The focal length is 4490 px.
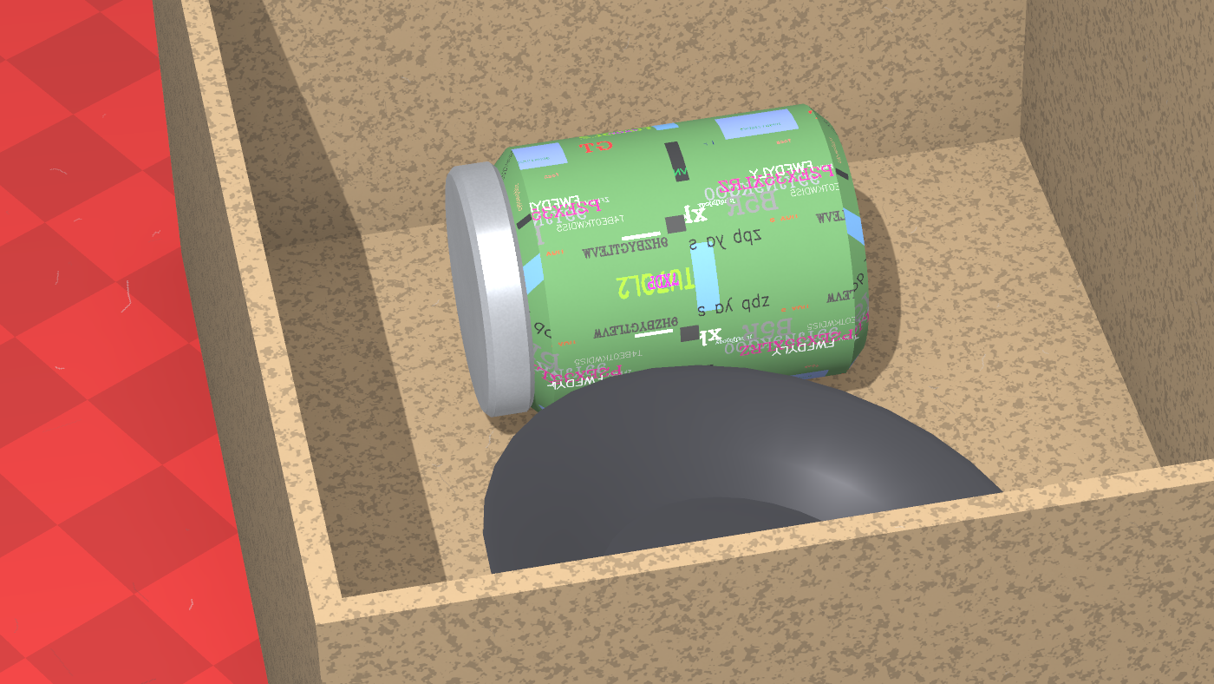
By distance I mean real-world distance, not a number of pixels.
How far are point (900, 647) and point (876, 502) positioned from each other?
0.260 meters

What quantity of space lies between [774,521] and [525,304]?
0.339 feet

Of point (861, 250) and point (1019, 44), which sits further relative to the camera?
point (1019, 44)

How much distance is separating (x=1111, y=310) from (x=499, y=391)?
0.207 metres

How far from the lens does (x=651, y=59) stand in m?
1.503

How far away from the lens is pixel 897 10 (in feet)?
4.957

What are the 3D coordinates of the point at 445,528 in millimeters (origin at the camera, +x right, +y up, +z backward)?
(-51, -59, -1422)

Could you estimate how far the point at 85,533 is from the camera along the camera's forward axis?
142.9 centimetres

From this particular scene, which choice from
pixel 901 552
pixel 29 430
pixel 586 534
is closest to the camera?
pixel 901 552

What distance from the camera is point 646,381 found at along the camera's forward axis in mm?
1392

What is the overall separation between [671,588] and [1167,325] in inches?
13.45

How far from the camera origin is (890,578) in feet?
3.669

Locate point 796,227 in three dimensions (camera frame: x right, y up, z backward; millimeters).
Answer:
(59, 36, -1409)

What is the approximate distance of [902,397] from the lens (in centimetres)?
146.2

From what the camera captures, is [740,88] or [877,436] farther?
[740,88]

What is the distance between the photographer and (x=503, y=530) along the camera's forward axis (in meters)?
1.327

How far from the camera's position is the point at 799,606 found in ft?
3.670
